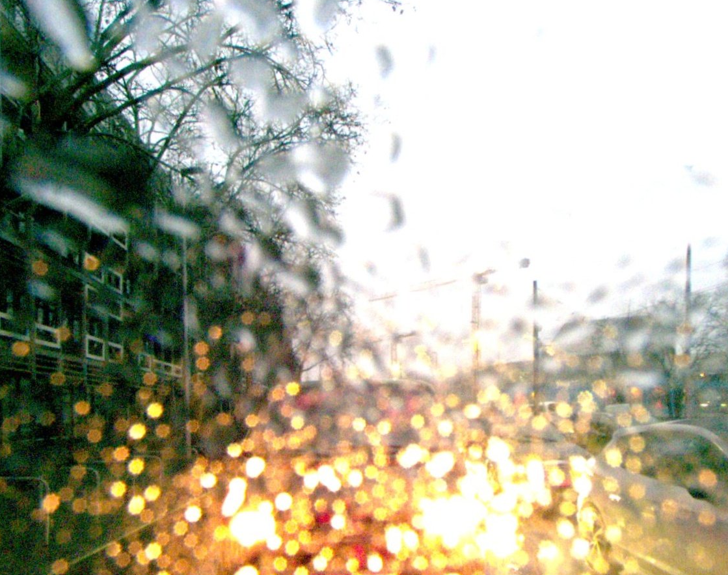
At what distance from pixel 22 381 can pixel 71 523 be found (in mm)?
19984

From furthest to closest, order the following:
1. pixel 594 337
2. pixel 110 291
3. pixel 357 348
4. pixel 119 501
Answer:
pixel 594 337, pixel 357 348, pixel 110 291, pixel 119 501

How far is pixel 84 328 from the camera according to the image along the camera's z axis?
2892 cm

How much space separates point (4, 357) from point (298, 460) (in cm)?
2290

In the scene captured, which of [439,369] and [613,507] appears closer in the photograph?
[613,507]

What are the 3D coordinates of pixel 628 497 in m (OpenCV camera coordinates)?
(2.22, 1.74, 4.65)

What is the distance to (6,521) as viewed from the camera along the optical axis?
9111 mm

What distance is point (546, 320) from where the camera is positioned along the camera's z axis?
126 feet

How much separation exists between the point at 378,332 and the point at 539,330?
27811 millimetres

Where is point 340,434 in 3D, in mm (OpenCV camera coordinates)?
(-218, 1387, 5386)

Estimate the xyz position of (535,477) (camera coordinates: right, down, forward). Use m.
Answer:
(2.83, 3.12, 9.28)

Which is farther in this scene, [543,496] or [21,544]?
[543,496]

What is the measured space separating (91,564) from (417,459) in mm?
4369

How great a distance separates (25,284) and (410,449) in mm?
25648

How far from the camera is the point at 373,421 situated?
538 centimetres

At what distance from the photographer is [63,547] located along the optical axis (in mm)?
7384

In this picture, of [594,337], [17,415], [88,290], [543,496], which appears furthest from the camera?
[594,337]

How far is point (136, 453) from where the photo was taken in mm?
22803

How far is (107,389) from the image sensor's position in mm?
30859

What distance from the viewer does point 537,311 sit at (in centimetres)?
3841

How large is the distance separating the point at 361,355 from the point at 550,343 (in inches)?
1264

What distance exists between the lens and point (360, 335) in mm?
62899

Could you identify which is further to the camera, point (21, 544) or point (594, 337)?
point (594, 337)
